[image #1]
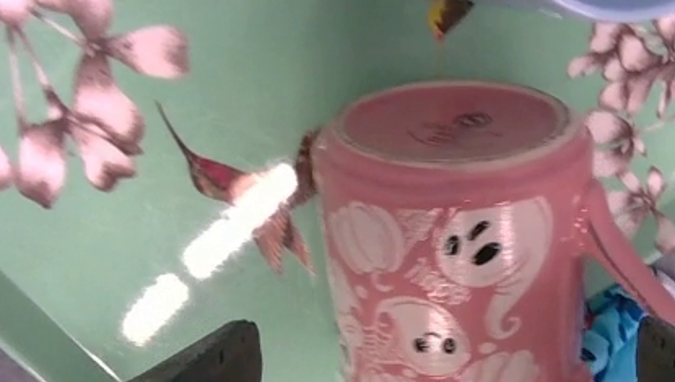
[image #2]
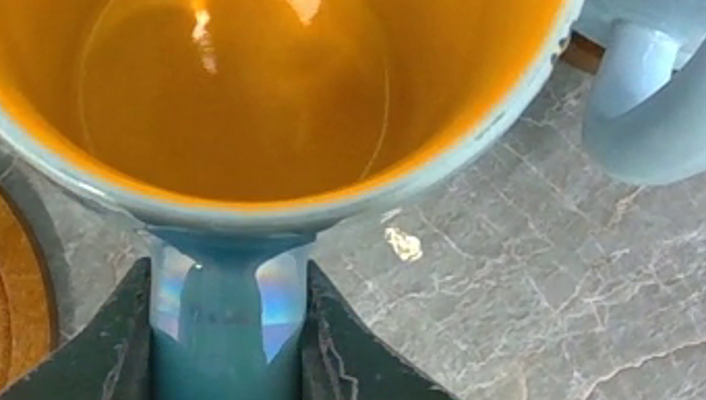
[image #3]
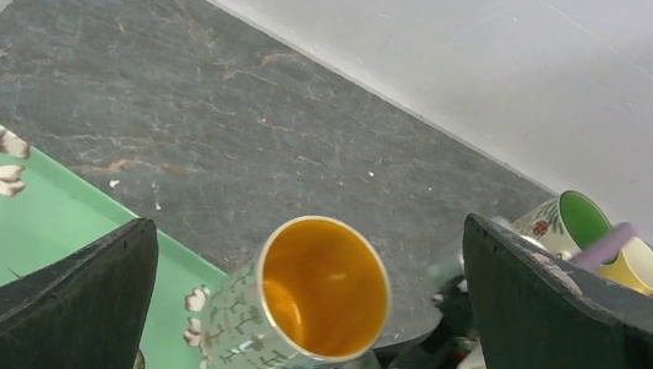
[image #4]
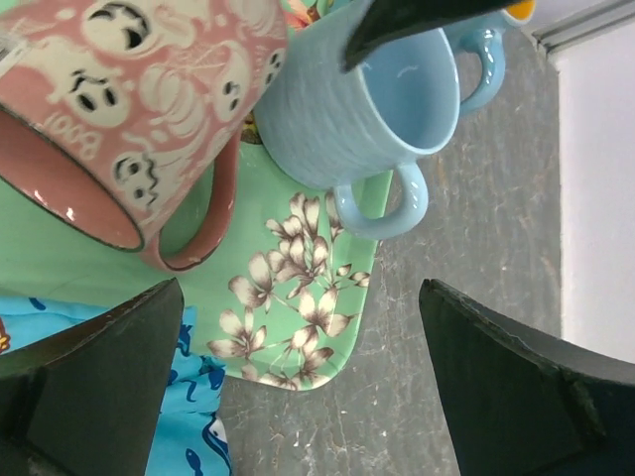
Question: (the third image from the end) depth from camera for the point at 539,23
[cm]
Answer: Close to 11.0 cm.

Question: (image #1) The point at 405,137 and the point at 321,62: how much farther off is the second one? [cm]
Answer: Estimated 5.3 cm.

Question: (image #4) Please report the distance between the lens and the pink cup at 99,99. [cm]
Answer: Around 12.6 cm.

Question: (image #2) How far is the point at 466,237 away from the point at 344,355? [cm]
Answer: Approximately 13.4 cm.

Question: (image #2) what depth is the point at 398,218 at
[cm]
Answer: 22.8 cm, roughly.

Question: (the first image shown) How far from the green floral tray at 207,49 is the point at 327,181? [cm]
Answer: They're about 7.2 cm apart.

